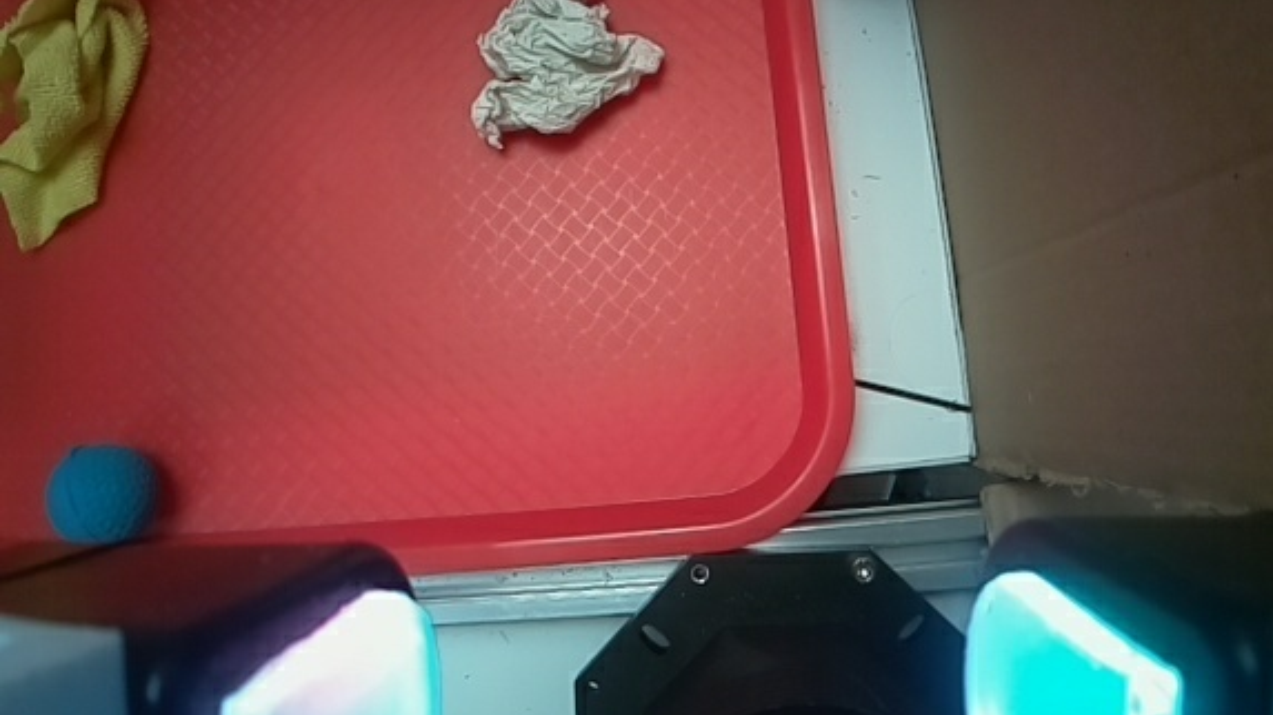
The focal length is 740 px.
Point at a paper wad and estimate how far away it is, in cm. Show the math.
Pixel: (556, 56)
Endpoints: (481, 133), (607, 11)
Apparent size = sqrt((607 - 481)^2 + (133 - 11)^2) = 175 px
Actual size: about 7.0 cm
Depth = focal length * actual size / apparent size = 740 * 7.0 / 175 = 29.6 cm
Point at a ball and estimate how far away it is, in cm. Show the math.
Pixel: (101, 494)
Endpoints: (45, 495), (158, 495)
Apparent size = 158 - 45 = 113 px
Actual size: about 4.2 cm
Depth = focal length * actual size / apparent size = 740 * 4.2 / 113 = 27.5 cm
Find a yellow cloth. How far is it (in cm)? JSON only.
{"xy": [69, 83], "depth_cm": 28.5}
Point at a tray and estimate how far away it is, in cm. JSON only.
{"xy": [445, 340], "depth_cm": 29.1}
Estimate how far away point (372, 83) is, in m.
0.300
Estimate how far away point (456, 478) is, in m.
0.286
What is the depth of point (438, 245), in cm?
29.4
